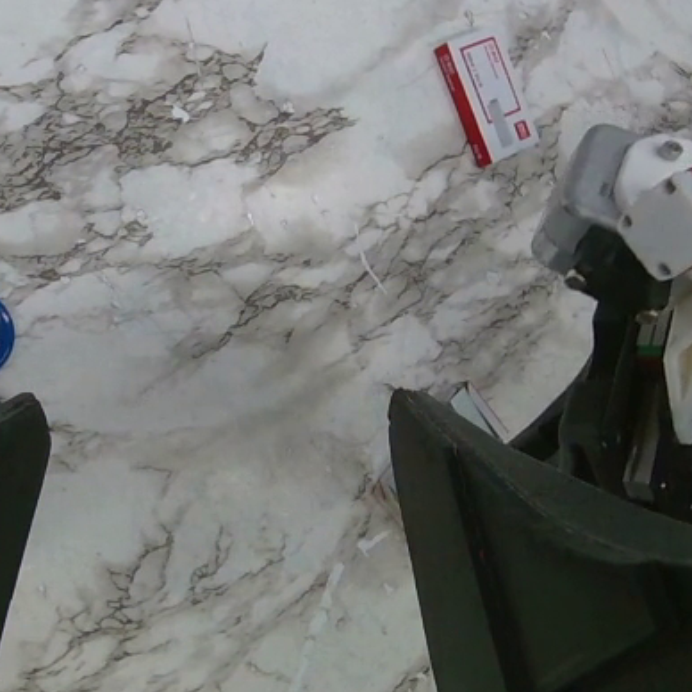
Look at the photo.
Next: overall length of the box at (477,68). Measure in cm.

6.8cm

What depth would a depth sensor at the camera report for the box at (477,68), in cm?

37.2cm

